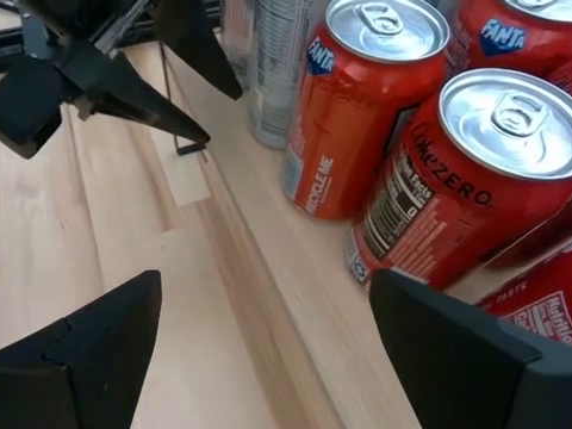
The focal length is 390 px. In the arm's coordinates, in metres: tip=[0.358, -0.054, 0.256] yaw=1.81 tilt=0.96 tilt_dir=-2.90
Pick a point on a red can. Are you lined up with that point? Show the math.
Red can: at (497, 148)
Where the gripper would land if it went straight down: (250, 413)
Offset right in the image: about 0.080 m
Offset up in the image: about 0.048 m
Image right, in the arm's axes = (cos(yaw), sin(yaw)) = (cos(1.81), sin(1.81)) = (-0.237, 0.972)
Image up, in the arm's axes = (-sin(yaw), cos(yaw)) = (-0.972, -0.237)
Move = offset right * image right + offset up * image up = 0.080 * (-0.237, 0.972) + 0.048 * (-0.972, -0.237) = (-0.066, 0.066) m
Target = tip + move = (0.358, -0.054) + (-0.066, 0.066) = (0.292, 0.012) m
Length of the move = sqrt((-0.066)^2 + 0.066^2) = 0.093 m
Lined up (within 0.02 m)? 0.093 >= 0.02, so no
